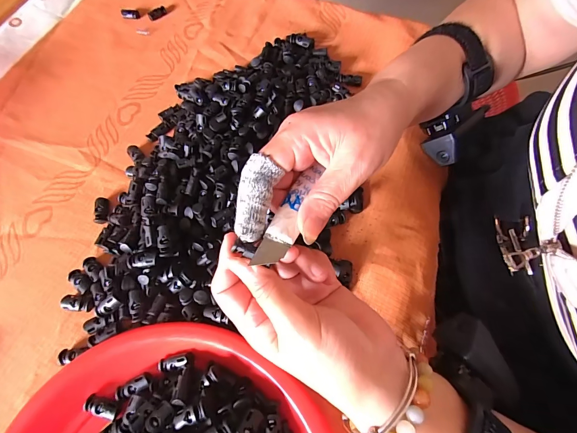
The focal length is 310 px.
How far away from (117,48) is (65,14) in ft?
0.412

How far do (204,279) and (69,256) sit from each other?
15.5 cm

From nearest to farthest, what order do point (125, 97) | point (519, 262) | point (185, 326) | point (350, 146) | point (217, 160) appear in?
1. point (350, 146)
2. point (519, 262)
3. point (185, 326)
4. point (217, 160)
5. point (125, 97)

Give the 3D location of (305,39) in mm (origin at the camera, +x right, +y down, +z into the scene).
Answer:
(22, -228, 398)

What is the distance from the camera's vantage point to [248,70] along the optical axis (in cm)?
38.7

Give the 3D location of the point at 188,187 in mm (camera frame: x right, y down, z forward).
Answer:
(-94, -27, 290)

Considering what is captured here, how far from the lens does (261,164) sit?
0.605 ft

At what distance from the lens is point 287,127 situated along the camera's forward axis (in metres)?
0.189

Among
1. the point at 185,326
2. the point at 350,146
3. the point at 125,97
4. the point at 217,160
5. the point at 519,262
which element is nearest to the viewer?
the point at 350,146

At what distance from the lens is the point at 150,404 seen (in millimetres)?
230

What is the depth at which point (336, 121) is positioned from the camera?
0.188 meters

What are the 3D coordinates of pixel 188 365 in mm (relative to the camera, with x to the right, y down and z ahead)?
(-79, 119, 245)

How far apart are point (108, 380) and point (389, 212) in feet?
0.951

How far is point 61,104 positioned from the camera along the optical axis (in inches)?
15.53

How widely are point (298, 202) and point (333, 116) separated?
0.058 m

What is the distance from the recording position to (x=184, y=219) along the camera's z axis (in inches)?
11.22

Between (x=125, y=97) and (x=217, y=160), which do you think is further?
(x=125, y=97)

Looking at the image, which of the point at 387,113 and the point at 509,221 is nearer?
the point at 387,113

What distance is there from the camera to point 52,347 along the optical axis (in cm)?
27.5

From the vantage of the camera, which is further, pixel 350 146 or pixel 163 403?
pixel 163 403

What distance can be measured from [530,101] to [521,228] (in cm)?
18.1

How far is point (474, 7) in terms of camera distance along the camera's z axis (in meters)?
0.264

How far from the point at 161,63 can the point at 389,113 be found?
0.355 metres
